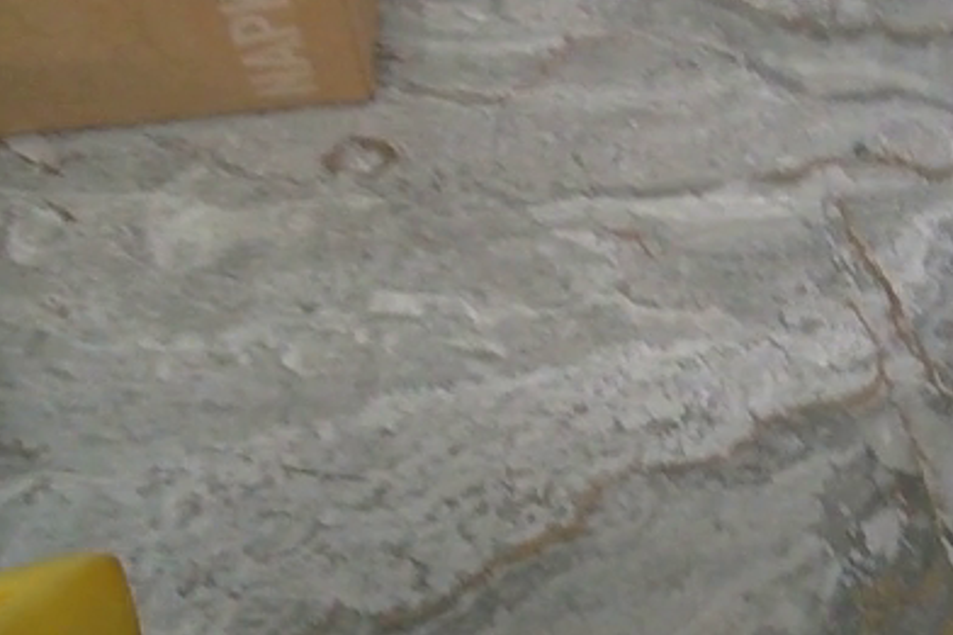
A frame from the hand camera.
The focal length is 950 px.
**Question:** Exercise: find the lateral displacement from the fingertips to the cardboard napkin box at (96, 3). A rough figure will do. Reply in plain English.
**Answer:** In the left-right direction, the cardboard napkin box at (96, 3) is displaced from the claw by 9 centimetres left.

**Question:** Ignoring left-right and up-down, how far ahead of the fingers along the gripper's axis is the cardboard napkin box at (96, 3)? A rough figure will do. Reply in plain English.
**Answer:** The axial distance from the jaws to the cardboard napkin box at (96, 3) is 10 centimetres.

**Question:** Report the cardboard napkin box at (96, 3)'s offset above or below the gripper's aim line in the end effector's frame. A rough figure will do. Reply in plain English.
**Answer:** In gripper coordinates, the vertical correction needed to align with the cardboard napkin box at (96, 3) is 4 centimetres up.

